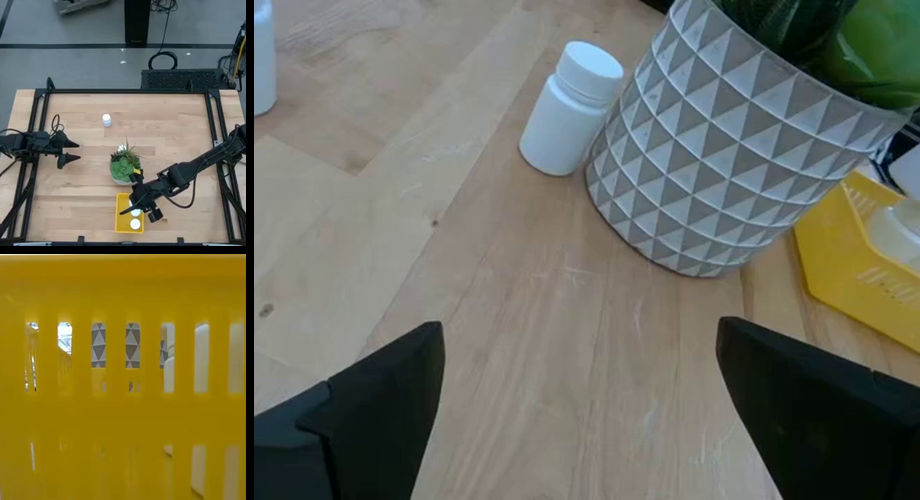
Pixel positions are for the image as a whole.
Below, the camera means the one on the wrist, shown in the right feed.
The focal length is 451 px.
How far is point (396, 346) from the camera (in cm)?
9.1
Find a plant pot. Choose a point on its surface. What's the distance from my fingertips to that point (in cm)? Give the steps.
Where the fingertips would meet: at (578, 333), depth ≈ 11.0 cm
Plant pot: at (727, 154), depth ≈ 21.3 cm
Ahead = object depth − fingertip depth = 21.3 − 11.0 = 10.3 cm
Right of the fingertips ≈ 8.1 cm
Down from the fingertips ≈ -6.7 cm
Total distance = √(ahead² + right² + down²) = √(10.3² + 8.1² + (-6.7)²) = 14.7 cm
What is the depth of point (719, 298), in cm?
27.6
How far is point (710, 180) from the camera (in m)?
0.224
